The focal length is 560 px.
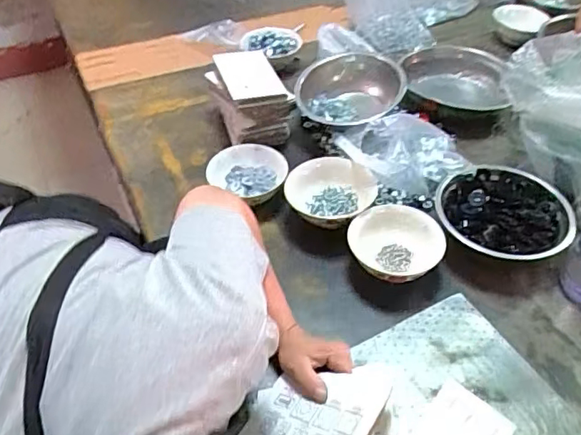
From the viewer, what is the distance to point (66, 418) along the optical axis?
1.596ft

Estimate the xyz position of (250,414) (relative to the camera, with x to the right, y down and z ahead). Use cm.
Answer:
(-4.7, 24.0, 69.5)

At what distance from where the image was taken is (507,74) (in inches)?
36.88

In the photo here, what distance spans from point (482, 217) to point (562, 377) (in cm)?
27.9

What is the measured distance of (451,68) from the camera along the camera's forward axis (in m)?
1.25

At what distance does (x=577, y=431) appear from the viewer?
2.204 feet

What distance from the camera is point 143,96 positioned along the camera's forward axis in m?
1.14

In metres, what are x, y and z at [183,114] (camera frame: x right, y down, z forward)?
(-0.204, -0.199, 1.081)

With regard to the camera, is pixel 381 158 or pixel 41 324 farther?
pixel 381 158

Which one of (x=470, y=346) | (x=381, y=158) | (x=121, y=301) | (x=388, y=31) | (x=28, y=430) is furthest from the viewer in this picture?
(x=388, y=31)

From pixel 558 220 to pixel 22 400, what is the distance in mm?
760

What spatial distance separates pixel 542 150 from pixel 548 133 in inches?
1.20

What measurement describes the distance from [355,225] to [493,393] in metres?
0.32

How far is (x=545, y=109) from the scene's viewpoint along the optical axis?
89.7cm

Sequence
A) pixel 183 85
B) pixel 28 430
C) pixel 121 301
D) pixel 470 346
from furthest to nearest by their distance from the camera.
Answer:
pixel 183 85 > pixel 470 346 > pixel 121 301 > pixel 28 430

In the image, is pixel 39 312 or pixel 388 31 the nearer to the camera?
pixel 39 312

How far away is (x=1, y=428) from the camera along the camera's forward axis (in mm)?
502

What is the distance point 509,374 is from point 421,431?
14.9cm

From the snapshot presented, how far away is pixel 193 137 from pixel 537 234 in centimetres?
66.6

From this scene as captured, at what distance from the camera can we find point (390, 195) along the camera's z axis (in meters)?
0.97

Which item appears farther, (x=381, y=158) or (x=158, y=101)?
(x=158, y=101)

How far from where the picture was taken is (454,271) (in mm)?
828

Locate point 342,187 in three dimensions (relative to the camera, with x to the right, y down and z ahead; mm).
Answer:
(90, -52, 943)
